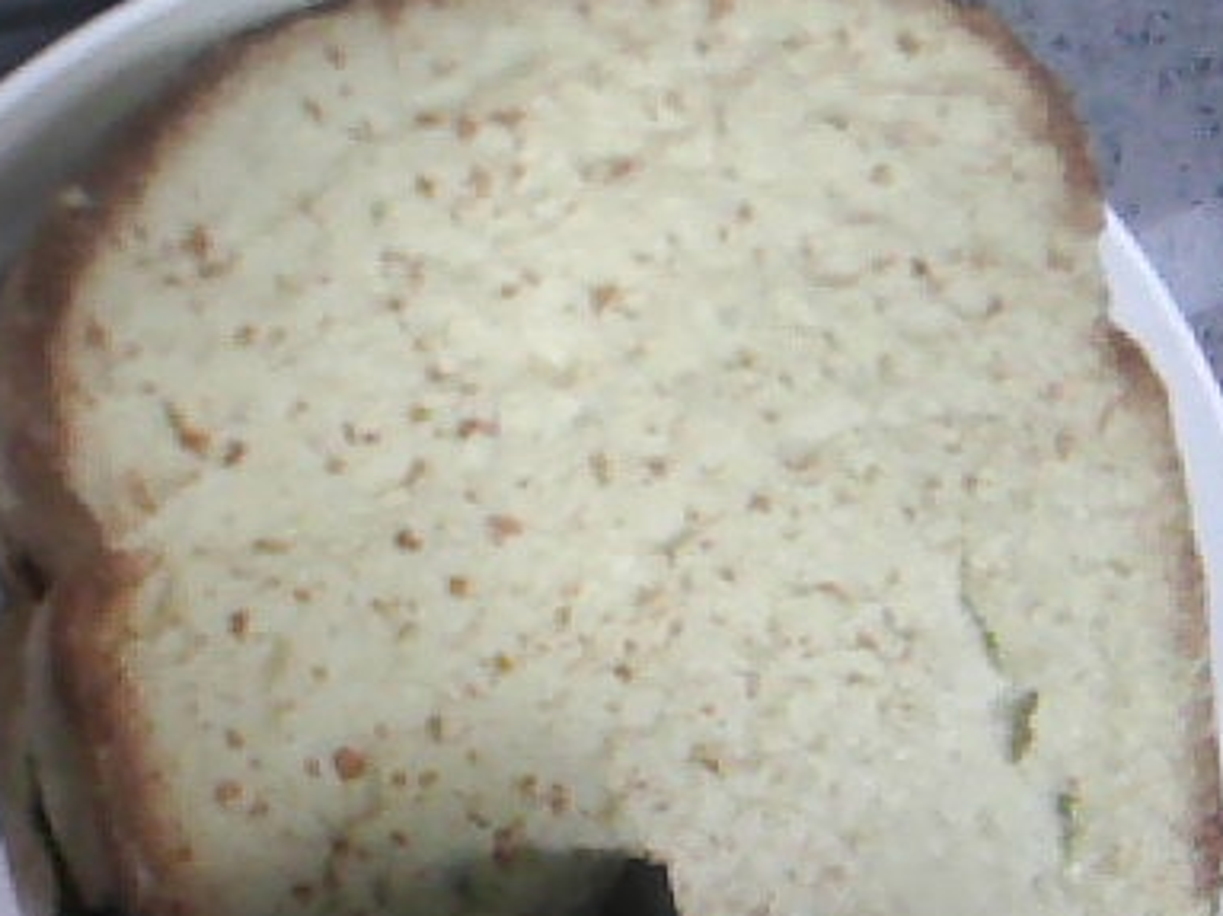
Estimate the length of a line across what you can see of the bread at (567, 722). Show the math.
True size ≈ 11.1 cm
Opposite edges: (16, 870), (1194, 554)
Size in pixels = √((1194 − 16)² + (870 − 554)²) = 1220 px
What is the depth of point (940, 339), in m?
0.135
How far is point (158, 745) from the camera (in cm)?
11.0
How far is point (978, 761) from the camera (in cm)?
13.9
